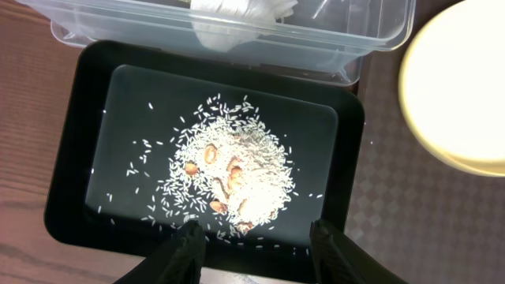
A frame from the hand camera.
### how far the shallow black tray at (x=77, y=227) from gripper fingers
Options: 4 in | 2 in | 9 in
9 in

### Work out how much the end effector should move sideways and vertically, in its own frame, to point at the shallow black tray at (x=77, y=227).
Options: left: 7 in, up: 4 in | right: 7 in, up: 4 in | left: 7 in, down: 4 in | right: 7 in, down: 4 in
left: 7 in, down: 4 in

